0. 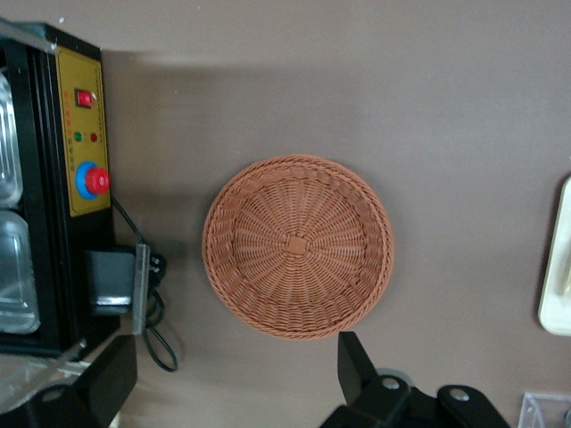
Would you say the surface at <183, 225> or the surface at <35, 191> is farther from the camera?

The surface at <183, 225>.

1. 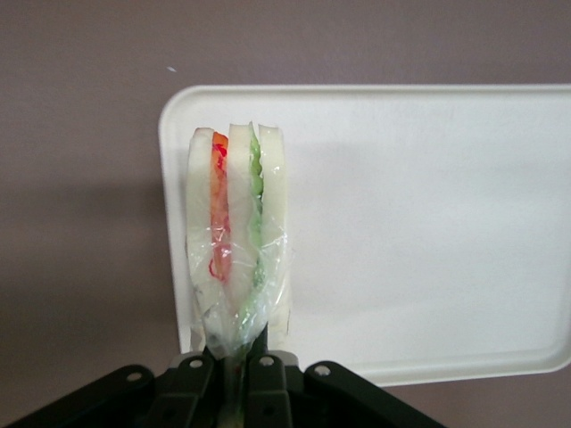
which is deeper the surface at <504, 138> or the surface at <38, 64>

The surface at <504, 138>.

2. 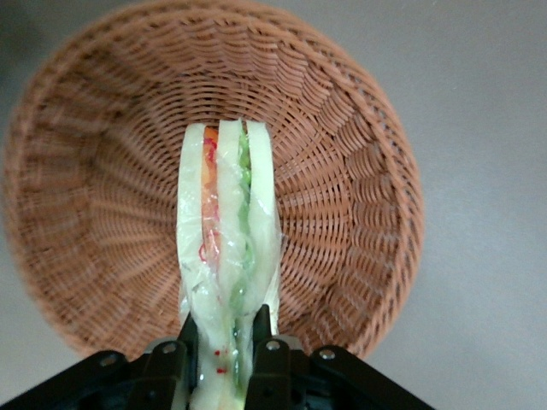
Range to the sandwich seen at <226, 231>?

0.139 m.

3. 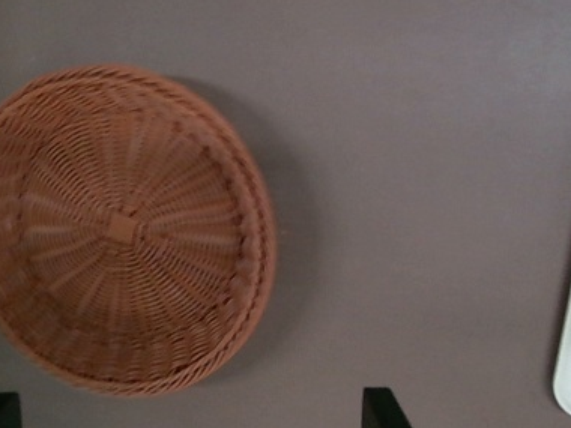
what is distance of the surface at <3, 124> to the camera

0.492 m.

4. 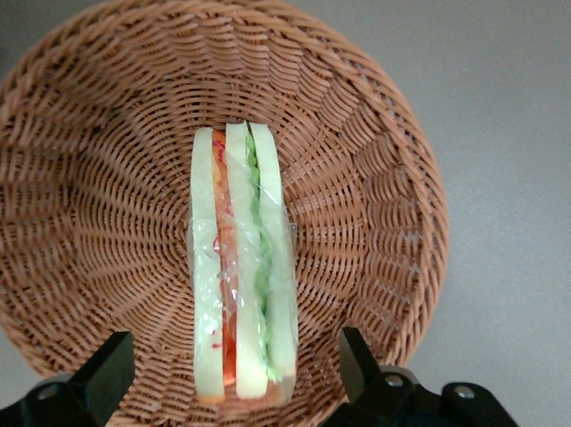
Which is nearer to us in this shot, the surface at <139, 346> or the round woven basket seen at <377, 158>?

The round woven basket seen at <377, 158>.

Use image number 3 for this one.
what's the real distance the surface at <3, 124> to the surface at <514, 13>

0.436 m.

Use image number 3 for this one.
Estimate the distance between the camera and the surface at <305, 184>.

0.520 m.

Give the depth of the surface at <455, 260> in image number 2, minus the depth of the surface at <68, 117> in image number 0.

-0.207 m.

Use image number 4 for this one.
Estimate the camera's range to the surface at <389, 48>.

0.238 m.

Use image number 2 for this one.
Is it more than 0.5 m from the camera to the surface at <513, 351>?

Nope.

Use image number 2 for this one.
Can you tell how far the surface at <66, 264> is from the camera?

0.265 m.

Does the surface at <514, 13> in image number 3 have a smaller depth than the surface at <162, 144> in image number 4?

Nope.

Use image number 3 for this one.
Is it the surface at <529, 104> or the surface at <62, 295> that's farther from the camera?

The surface at <62, 295>.

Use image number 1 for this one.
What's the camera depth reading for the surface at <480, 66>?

0.284 m.

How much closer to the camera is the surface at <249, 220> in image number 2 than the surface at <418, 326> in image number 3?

0.391 m.

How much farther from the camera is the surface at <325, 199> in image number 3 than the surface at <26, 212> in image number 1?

0.244 m.

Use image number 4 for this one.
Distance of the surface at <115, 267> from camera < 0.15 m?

Nope.

